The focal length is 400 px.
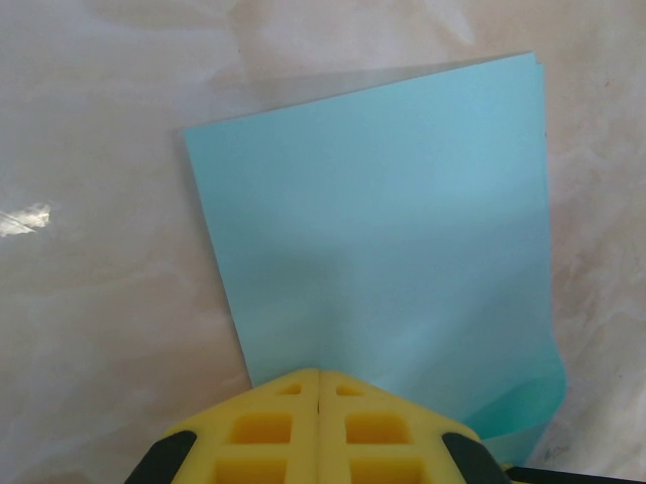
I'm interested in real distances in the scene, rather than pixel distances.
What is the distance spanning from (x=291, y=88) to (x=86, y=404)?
72mm

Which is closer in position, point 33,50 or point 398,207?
point 33,50

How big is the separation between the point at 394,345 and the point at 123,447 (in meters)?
0.064

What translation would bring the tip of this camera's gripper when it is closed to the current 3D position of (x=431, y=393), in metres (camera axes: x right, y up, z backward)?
(0.031, -0.007, -0.016)

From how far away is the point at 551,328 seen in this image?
0.128 m

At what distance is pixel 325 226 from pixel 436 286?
0.036 m

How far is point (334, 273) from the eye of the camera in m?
0.090

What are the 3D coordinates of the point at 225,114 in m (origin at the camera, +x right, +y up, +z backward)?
(-0.017, 0.025, -0.074)

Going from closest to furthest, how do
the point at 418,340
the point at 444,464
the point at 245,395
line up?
1. the point at 444,464
2. the point at 245,395
3. the point at 418,340

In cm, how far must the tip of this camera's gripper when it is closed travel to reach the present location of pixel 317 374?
0.9

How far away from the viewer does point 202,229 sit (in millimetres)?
77

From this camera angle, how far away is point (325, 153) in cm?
8.4

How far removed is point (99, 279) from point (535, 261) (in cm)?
11.5

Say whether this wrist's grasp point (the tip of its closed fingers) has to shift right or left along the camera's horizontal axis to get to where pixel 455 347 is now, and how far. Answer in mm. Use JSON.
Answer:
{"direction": "right", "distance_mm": 38}

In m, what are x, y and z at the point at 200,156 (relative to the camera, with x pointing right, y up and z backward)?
(-0.022, 0.017, -0.074)

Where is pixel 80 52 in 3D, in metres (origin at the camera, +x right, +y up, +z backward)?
(-0.038, 0.031, -0.063)

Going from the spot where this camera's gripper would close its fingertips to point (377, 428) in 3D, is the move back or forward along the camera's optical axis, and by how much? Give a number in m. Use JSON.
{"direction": "back", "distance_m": 0.021}

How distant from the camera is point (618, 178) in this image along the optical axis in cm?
12.7

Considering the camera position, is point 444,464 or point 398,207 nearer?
point 444,464

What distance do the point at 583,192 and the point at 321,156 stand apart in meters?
0.090

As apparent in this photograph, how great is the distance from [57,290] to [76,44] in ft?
0.134

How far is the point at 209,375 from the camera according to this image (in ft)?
0.273

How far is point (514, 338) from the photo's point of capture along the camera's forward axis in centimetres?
12.0

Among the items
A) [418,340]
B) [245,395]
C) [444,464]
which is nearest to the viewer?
[444,464]

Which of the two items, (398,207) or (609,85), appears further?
(609,85)

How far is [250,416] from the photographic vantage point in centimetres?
7.1

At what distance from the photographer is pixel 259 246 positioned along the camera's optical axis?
82 millimetres
